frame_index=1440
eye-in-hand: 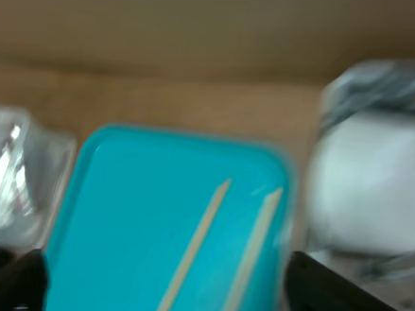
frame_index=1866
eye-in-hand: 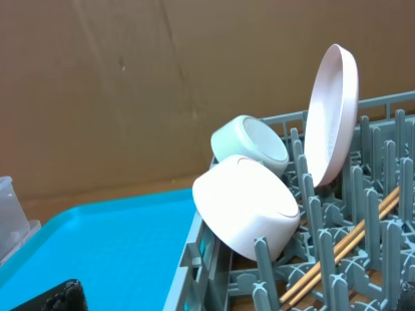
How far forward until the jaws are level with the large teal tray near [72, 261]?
30.0 centimeters
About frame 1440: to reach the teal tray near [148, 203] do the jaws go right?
no
